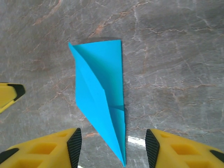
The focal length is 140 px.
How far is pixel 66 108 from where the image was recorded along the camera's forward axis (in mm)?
266

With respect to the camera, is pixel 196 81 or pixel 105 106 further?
pixel 105 106

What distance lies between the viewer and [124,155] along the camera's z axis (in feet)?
0.67

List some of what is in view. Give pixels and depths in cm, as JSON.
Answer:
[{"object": "paper plane", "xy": [101, 98], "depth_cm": 19.0}]

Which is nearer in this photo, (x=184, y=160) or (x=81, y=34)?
(x=184, y=160)

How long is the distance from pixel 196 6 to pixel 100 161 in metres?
0.26

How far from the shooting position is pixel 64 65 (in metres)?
0.26

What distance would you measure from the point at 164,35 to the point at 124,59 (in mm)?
61

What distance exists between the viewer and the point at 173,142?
0.07m

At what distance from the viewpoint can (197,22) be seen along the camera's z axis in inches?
6.02

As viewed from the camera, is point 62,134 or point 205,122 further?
point 205,122

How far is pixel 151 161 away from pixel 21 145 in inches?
2.81

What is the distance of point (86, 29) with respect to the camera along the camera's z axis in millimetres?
230

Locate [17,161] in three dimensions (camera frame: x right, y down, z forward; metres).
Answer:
(-0.039, 0.032, 0.055)

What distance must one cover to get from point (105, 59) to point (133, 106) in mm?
81

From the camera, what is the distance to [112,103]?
0.20 metres

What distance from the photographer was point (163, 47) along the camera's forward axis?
0.17 meters

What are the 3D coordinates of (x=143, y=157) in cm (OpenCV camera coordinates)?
(4.3, 10.7, 19.4)
